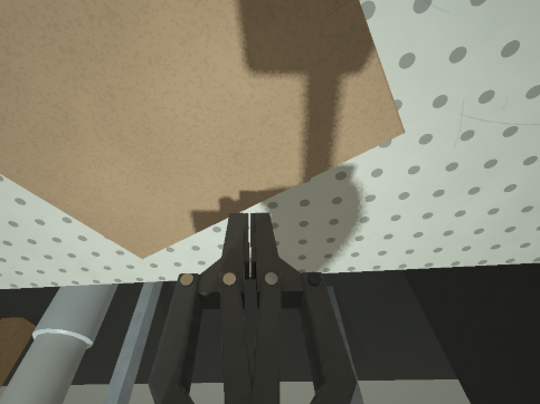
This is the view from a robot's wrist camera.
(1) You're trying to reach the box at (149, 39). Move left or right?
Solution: Left.
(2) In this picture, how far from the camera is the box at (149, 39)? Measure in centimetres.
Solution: 9.0 cm.
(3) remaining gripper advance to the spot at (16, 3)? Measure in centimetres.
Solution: 2.3 cm.
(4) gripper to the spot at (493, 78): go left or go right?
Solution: Right.
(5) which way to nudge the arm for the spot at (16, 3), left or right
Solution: Left.
